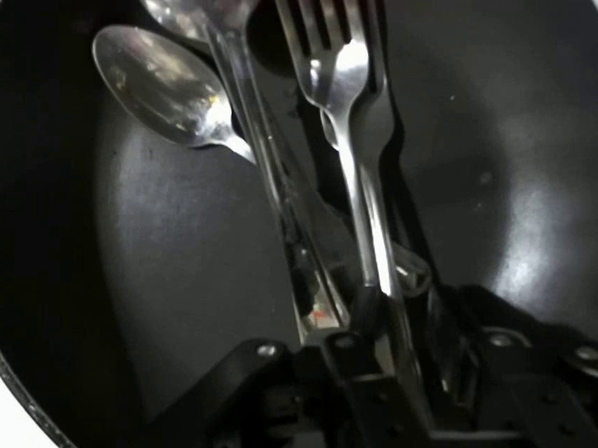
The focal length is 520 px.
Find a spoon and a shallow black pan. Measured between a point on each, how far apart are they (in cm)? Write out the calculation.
Spoon: at (169, 90), depth ≈ 17.2 cm
Shallow black pan: at (118, 267), depth ≈ 18.5 cm
Offset in the image plane ≈ 6.3 cm
Depth offset = 18.5 - 17.2 = 1.3 cm
Total distance = √(offset in the image plane² + depth offset²) = √(6.3² + 1.3²) = 6.4 cm
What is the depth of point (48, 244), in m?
0.17
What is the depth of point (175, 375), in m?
0.19
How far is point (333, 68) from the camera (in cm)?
16.5
